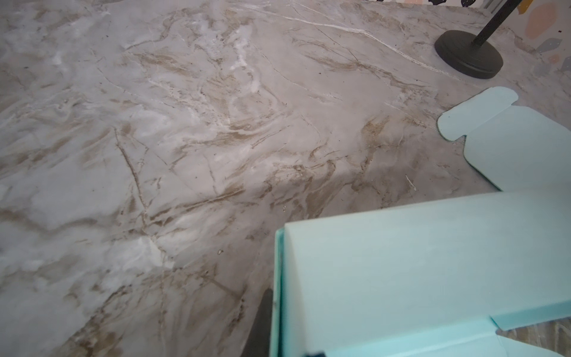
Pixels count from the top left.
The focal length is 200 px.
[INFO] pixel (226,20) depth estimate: 0.307 m
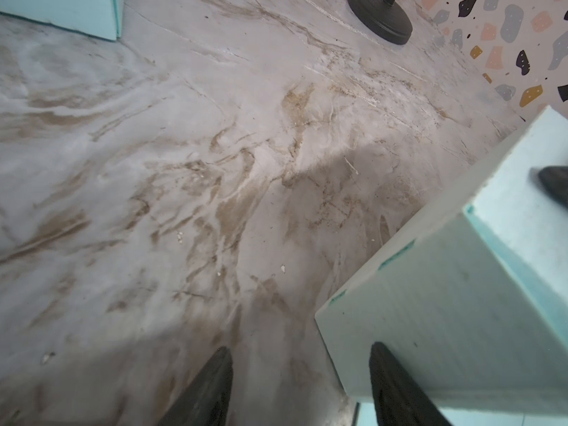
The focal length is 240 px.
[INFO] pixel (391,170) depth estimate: 0.222 m
